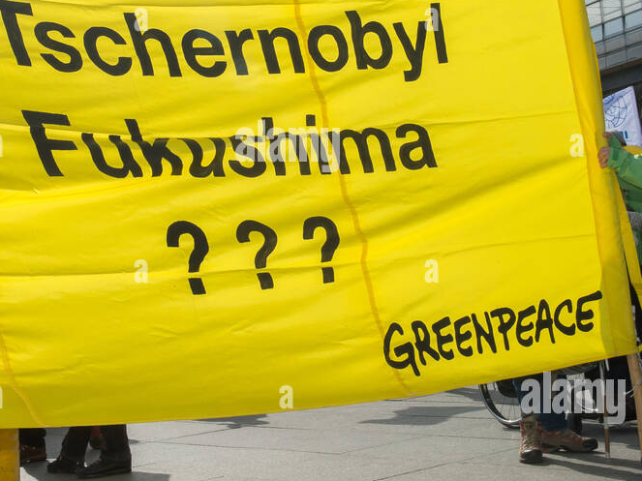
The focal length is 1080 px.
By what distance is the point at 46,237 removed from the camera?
383cm

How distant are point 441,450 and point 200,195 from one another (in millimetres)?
3383

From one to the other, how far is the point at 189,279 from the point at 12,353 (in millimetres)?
684

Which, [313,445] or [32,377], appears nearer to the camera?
[32,377]

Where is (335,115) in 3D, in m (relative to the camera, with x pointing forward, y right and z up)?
(4.33, 0.06, 0.50)

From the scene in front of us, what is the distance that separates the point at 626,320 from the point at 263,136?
5.73 feet

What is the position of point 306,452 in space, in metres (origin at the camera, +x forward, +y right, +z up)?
(7.09, -0.10, -1.38)

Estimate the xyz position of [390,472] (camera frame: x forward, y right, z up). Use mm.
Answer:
(6132, 390, -1304)

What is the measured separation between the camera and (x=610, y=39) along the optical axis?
35.0m

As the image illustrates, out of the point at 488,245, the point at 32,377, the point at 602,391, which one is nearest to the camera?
the point at 32,377

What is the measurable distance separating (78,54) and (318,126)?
3.21 ft

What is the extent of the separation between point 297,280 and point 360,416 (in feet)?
15.8

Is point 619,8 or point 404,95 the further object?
point 619,8

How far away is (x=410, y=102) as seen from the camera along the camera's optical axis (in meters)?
4.43

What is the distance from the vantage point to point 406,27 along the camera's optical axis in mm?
4481

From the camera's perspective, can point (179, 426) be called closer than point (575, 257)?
No

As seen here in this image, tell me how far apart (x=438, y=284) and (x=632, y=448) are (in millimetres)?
2909

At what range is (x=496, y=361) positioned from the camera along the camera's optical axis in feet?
14.2

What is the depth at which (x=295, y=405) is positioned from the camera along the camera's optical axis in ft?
13.1

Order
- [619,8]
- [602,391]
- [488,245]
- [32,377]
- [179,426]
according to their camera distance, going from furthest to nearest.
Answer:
[619,8] → [179,426] → [602,391] → [488,245] → [32,377]

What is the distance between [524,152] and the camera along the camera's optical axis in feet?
14.9

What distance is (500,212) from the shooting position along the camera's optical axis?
448 cm

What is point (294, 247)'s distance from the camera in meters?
4.16
